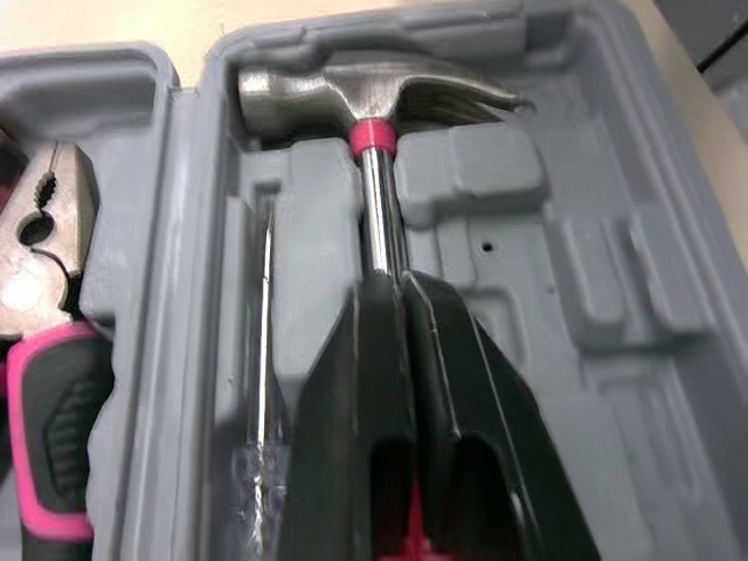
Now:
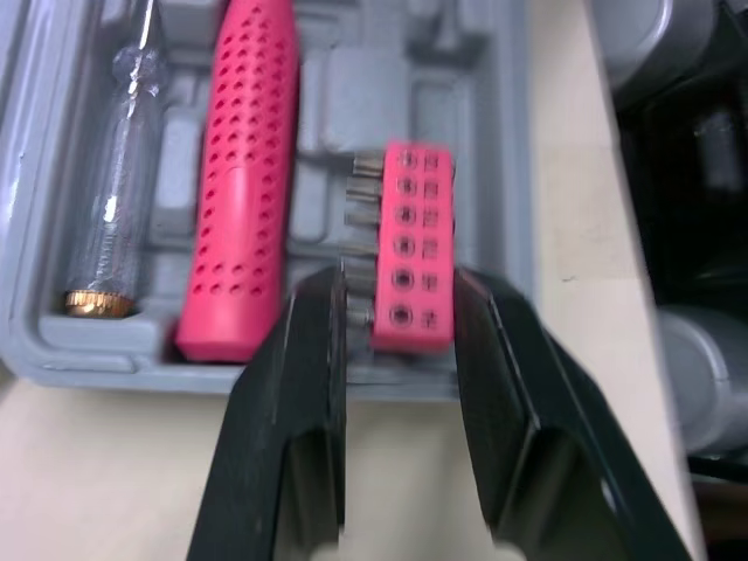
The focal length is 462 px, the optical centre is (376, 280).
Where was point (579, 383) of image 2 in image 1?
on the gripper
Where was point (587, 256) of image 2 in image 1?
out of view
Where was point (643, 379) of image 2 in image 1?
out of view
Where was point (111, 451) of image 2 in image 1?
out of view
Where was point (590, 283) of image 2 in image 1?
out of view
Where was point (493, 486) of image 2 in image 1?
on the gripper
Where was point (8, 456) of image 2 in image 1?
out of view
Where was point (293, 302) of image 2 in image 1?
on the gripper
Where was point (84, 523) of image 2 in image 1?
out of view
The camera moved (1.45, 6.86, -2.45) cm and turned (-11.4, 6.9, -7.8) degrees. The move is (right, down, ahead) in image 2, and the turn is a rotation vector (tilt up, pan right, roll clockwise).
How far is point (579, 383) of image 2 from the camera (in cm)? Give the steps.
In image 1: it moves with the camera, so can't triangulate
Depth by eye ≈ 6.2 cm
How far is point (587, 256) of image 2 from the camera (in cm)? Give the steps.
In image 1: out of view, so can't triangulate
Depth by eye ≈ 12.9 cm
